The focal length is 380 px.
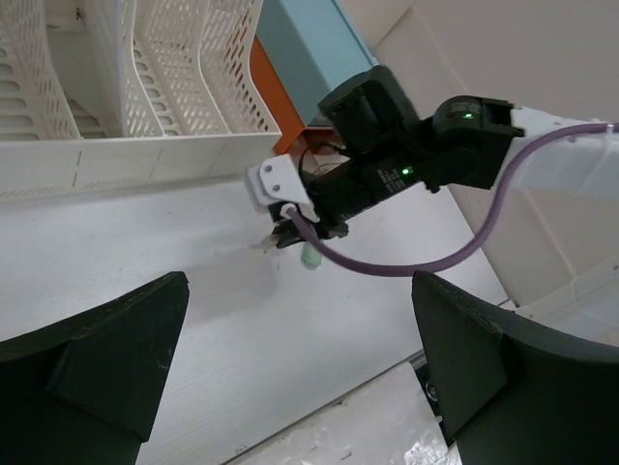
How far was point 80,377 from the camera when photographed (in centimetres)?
8.3

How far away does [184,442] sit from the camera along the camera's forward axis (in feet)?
1.16

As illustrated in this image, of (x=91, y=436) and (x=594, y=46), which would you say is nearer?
(x=91, y=436)

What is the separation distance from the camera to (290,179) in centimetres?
34.1

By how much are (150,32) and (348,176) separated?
0.39 meters

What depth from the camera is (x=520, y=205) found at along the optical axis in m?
0.80

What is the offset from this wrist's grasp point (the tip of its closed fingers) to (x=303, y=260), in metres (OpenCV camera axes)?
(-0.007, 0.015, 0.386)

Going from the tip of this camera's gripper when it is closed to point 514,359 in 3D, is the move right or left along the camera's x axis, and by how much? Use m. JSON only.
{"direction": "right", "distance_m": 0.047}

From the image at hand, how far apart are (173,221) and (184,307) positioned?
1.071 feet

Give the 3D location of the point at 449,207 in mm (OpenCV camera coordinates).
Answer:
(310, -68, 855)

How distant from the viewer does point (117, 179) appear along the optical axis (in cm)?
41.0

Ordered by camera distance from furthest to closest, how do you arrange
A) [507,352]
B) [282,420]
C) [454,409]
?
[282,420], [454,409], [507,352]

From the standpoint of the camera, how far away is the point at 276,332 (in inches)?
18.13

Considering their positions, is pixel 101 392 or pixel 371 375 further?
pixel 371 375

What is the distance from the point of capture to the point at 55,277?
0.35m

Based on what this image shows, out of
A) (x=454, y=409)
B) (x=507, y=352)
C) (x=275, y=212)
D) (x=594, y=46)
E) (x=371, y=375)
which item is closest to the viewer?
(x=507, y=352)

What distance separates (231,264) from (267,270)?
0.163ft

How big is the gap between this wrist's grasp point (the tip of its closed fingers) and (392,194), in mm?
243

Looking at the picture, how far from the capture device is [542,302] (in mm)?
471

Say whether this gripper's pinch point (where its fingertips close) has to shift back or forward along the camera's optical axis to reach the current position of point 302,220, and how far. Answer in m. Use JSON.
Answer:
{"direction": "forward", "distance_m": 0.190}

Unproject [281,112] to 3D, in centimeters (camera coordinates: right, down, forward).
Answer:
(-4.6, -19.1, 57.8)

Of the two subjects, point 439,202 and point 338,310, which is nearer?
point 338,310

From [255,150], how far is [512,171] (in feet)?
1.02

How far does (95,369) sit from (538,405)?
94 millimetres

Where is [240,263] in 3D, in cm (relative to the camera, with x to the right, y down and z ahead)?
(-9.0, 3.3, 47.7)

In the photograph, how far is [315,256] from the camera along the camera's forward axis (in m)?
0.55

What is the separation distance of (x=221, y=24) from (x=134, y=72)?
0.20m
